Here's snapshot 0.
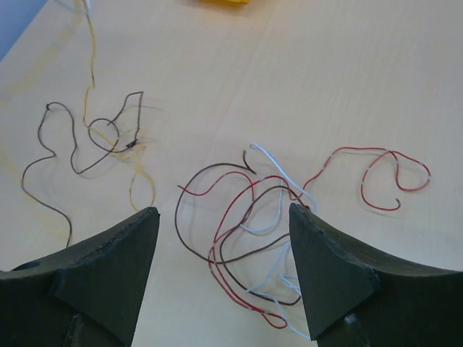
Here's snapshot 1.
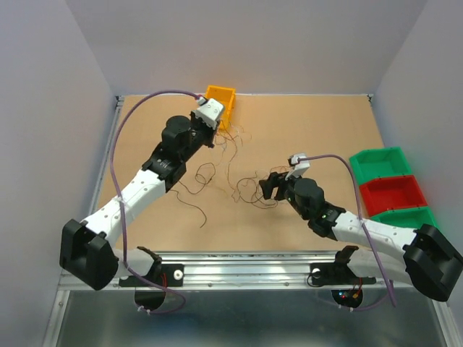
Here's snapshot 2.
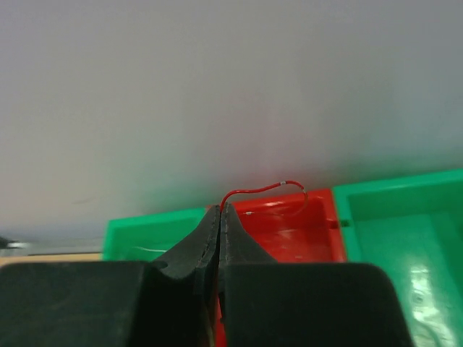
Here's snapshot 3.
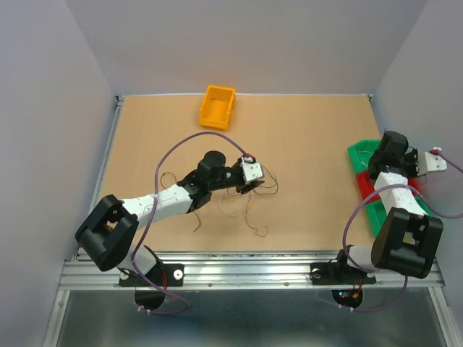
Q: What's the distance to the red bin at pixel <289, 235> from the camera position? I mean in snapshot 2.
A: Maybe 0.33 m.
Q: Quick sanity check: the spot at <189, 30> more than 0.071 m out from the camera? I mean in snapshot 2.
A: yep
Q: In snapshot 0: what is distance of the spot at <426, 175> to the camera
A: 0.25 m, roughly.
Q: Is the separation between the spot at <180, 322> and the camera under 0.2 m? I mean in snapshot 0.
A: nope
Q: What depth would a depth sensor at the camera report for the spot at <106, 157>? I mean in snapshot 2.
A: Depth: 0.27 m.
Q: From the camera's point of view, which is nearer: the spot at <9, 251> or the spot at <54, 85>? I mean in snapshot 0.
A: The spot at <9, 251>, I think.
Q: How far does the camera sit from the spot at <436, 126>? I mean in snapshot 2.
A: 0.22 m.
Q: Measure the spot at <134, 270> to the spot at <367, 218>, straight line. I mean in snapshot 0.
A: Somewhere around 0.21 m.
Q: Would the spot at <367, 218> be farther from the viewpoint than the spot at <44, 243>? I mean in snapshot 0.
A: nope
